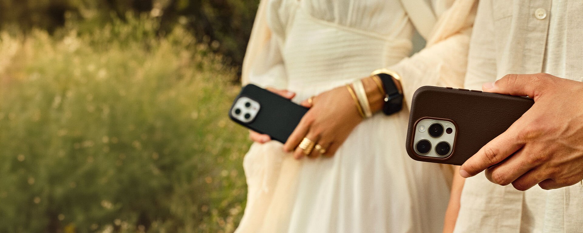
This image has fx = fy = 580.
Euclidean the black smartwatch at [390, 91]–the iphone in black case at [266, 112]	18.7cm.
Euclidean the point at [376, 61]–the white beaded bracelet at [362, 97]	9.3cm.
front-most of the point at [449, 25], the brown leather phone case at [466, 118]	The brown leather phone case at [466, 118].
